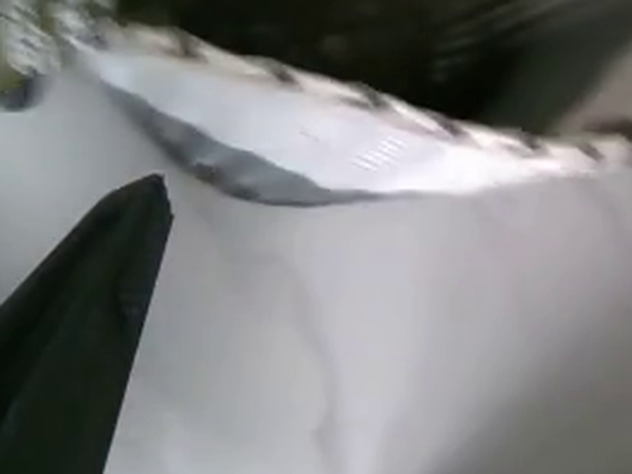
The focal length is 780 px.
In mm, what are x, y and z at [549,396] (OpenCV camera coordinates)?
(268, 181, 863)

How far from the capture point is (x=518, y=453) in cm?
84.1

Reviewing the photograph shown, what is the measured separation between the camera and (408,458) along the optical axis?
2.592 ft

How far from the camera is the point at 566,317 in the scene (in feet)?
2.90

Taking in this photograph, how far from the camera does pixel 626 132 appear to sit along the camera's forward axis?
0.32 m

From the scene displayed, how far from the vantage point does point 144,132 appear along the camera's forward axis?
712 millimetres

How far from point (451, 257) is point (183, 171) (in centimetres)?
30.0

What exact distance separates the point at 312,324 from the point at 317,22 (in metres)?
0.30

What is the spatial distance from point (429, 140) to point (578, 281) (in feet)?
2.15

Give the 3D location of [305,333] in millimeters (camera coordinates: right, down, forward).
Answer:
(-7, 93, 761)

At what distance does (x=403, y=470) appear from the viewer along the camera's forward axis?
0.79m

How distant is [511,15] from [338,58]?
173 mm

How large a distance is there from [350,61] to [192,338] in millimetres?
308

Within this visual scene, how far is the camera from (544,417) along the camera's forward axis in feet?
2.81

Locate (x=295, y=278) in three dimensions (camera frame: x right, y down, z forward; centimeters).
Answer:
(-1.6, 4.0, 76.1)

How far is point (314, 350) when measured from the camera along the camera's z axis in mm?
762

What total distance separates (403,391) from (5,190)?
41.7cm

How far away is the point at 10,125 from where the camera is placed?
0.68 metres
